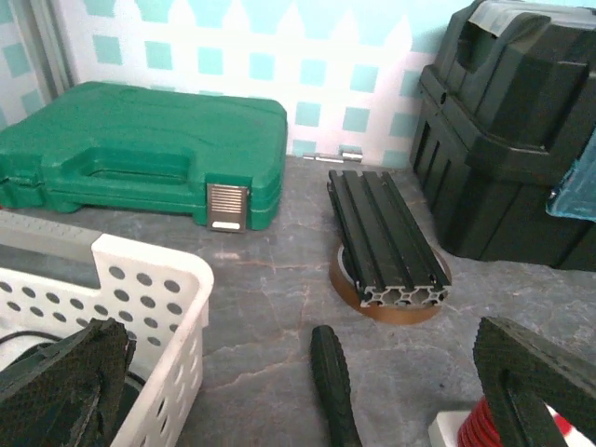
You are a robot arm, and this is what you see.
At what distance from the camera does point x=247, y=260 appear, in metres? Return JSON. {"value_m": 0.290}
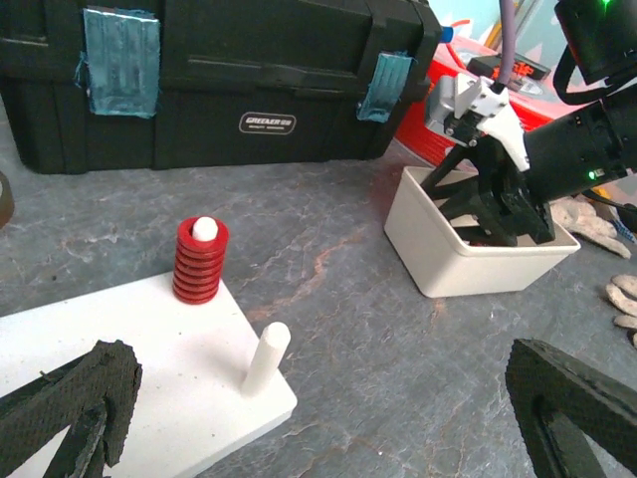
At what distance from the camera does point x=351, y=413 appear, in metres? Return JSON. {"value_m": 0.250}
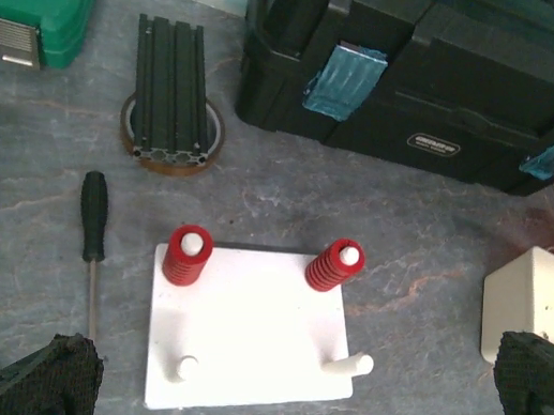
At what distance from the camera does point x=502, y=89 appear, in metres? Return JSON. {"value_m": 0.357}
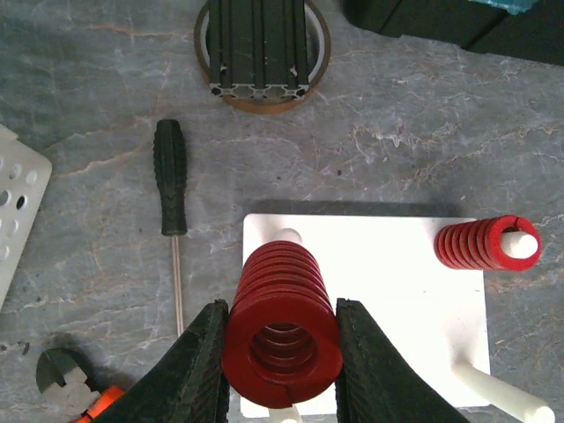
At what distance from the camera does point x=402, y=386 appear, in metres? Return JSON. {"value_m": 0.060}
